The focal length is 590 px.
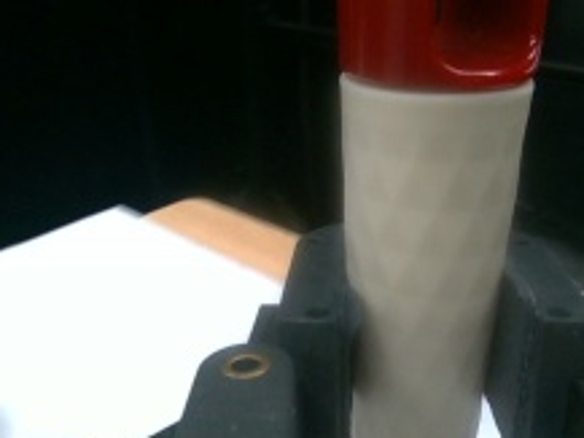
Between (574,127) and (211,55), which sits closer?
(211,55)

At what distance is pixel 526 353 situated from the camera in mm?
77

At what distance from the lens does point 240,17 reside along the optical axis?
148.4 centimetres

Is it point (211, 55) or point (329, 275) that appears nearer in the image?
point (329, 275)

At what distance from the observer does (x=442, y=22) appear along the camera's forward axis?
2.59 inches

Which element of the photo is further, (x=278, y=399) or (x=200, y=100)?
(x=200, y=100)

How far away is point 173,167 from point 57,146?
29.3cm

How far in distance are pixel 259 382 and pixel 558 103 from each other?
6.078 feet

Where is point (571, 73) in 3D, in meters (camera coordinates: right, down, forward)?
(0.462, -0.241, 0.931)

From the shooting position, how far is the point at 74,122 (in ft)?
4.283

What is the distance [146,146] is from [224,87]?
0.268m

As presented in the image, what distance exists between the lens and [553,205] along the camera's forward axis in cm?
179.7

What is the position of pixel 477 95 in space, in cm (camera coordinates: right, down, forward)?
(2.2, -1.5, 6.8)

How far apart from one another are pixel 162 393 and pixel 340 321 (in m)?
0.338

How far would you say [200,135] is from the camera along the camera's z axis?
1547 mm

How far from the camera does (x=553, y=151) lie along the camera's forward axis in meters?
1.754

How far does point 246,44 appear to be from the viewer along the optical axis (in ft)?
4.895

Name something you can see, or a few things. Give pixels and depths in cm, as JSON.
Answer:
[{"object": "red cap", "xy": [442, 4], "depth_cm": 6.5}]
